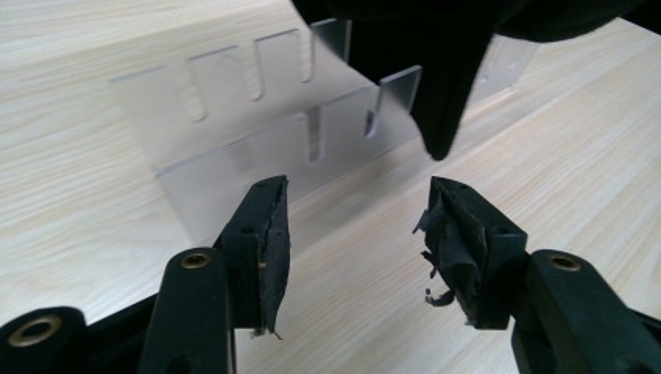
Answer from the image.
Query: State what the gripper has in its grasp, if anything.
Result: Nothing; the space between its fingers is empty.
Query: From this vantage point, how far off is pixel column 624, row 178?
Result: The depth is 24.5cm.
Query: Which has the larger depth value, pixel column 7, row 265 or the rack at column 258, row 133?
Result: Pixel column 7, row 265 is farther.
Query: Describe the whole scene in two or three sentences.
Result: A black two-fingered gripper with worn, peeling fingertip pads is open above a pale wood-grain surface. Beyond it stands a clear, slotted plastic piece, partly hidden by a dark, blurry shape at the top of the view.
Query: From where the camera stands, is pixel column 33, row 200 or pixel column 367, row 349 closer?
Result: That would be pixel column 367, row 349.
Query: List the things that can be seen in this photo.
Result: A black gripper with two fingers, a clear slotted plastic piece, a dark shape at the top and a light wood-grain surface.
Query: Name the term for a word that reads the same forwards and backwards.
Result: A palindrome
